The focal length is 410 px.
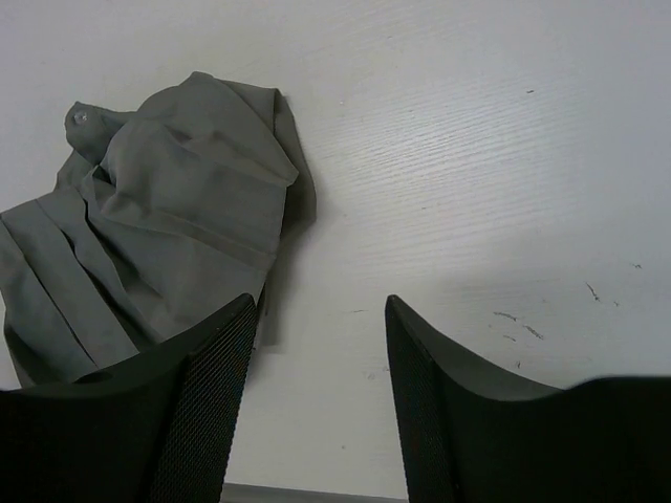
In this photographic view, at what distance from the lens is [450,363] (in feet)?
0.28

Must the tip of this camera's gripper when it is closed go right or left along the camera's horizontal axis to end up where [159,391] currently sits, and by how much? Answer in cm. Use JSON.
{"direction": "left", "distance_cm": 2.4}

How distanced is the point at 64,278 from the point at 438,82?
41.8 centimetres

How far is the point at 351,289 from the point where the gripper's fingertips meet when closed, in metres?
0.19

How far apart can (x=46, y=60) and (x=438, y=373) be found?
2.024 feet

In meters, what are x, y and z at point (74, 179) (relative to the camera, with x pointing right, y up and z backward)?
(-0.291, 0.087, -0.454)

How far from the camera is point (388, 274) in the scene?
329 mm

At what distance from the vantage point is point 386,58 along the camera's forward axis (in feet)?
1.08

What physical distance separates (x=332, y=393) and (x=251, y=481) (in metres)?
0.13

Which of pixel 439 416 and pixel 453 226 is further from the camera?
pixel 453 226

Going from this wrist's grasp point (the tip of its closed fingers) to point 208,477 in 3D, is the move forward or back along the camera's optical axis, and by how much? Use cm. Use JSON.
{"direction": "back", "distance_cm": 5.3}

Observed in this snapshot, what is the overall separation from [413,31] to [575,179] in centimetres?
16.6

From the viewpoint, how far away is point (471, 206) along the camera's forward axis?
304 millimetres

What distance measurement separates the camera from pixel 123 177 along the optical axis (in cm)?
36.6

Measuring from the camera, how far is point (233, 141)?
1.060ft

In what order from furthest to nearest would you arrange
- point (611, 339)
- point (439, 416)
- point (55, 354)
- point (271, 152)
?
point (55, 354) > point (271, 152) > point (611, 339) > point (439, 416)

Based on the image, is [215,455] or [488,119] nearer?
[215,455]

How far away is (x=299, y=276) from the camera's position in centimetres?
36.2

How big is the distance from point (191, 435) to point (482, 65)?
310mm

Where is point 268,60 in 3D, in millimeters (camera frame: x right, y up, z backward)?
(-61, 180, -371)

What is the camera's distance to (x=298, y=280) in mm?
362

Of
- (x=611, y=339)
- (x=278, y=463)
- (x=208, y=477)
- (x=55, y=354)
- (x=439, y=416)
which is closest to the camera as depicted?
(x=439, y=416)

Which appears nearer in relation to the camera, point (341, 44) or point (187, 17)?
point (341, 44)

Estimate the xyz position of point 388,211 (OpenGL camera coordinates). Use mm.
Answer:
(42, 37, -328)

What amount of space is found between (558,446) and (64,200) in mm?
524

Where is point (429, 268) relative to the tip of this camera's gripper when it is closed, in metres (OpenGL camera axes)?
(0.078, 0.008, -0.167)

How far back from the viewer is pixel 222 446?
4.38 inches
